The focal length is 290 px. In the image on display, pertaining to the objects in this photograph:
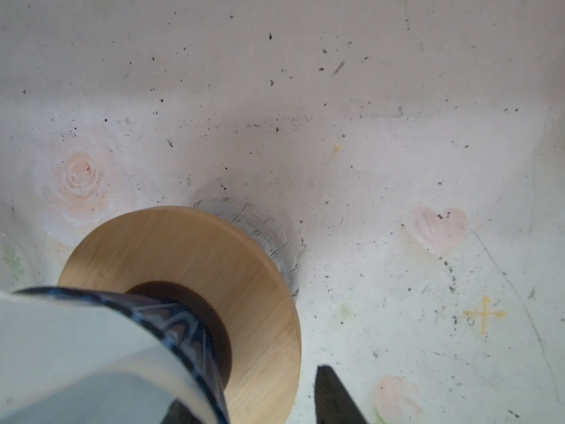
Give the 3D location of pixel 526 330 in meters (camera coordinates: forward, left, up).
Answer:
(0.216, -0.168, -0.077)

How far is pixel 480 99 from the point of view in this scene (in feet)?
0.651

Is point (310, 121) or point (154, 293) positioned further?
point (310, 121)

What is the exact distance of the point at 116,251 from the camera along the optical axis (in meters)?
0.123

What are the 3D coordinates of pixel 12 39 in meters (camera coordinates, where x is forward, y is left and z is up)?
(0.230, 0.226, 0.135)

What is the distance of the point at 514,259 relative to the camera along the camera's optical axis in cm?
21.0

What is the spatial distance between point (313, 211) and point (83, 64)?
0.214 m

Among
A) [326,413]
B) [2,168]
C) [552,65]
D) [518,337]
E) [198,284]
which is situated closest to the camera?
[326,413]

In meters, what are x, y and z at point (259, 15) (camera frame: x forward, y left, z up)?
(0.206, 0.017, 0.129)

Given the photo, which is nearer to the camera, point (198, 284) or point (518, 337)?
point (198, 284)

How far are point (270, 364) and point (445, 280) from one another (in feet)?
0.504

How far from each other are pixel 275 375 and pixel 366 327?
0.126m

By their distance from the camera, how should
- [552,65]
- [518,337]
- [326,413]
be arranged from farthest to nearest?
[518,337] → [552,65] → [326,413]

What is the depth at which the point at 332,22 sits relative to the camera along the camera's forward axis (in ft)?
0.661

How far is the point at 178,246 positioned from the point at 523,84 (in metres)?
0.225

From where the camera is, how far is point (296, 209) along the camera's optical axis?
222 millimetres

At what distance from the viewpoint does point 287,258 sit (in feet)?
0.745

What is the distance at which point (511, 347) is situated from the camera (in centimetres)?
21.8

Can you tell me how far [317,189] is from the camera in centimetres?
21.8

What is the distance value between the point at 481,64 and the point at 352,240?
0.434 ft

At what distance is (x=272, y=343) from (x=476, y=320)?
173 millimetres

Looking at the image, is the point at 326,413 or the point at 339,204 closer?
the point at 326,413

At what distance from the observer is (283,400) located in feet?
0.408
